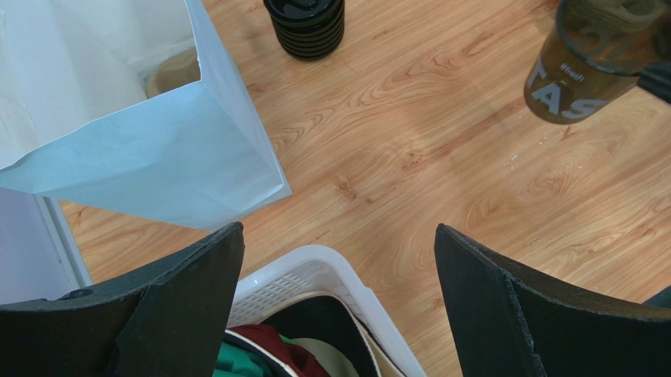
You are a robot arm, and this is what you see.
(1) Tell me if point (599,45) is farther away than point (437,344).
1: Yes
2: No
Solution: 2: No
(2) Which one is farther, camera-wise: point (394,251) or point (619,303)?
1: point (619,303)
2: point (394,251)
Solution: 2: point (394,251)
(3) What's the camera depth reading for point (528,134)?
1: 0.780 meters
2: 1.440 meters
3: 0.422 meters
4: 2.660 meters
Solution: 3: 0.422 meters
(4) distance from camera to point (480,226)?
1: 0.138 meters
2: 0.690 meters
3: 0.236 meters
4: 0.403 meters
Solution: 4: 0.403 meters
